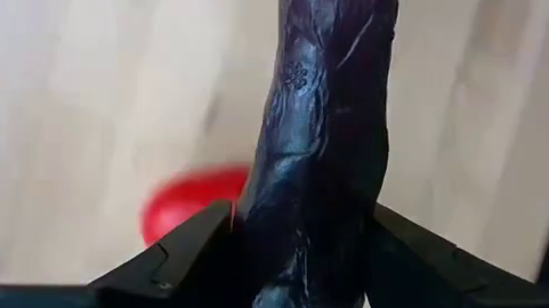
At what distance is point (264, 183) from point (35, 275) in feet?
0.673

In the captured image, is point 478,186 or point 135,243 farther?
point 478,186

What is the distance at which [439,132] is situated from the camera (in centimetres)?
24.0

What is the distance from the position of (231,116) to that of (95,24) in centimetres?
9.5

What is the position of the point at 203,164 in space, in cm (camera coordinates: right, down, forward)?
(-4.3, 0.7, 22.0)

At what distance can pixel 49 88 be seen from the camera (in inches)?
8.03

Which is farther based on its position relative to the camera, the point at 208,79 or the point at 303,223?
the point at 208,79

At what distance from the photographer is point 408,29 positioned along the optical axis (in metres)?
0.230

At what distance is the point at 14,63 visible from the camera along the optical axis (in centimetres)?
20.0

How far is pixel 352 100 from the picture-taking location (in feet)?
0.256

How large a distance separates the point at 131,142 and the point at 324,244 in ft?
0.546

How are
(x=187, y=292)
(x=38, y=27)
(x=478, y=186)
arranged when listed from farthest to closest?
(x=478, y=186)
(x=38, y=27)
(x=187, y=292)

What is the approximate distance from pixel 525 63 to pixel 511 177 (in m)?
0.073

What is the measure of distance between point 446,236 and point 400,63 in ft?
0.379

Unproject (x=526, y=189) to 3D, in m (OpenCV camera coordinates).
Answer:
(0.164, 0.024, 0.252)

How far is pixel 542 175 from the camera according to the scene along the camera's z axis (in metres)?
0.253

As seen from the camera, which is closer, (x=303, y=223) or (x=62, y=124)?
(x=303, y=223)

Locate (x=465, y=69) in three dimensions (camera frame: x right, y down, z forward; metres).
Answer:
(0.118, -0.053, 0.238)

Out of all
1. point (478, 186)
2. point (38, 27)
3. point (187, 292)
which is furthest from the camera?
point (478, 186)

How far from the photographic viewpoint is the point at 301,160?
7.7cm

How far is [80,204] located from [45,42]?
9.7 cm

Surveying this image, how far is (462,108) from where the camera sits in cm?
24.1

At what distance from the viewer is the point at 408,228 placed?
8.5 cm
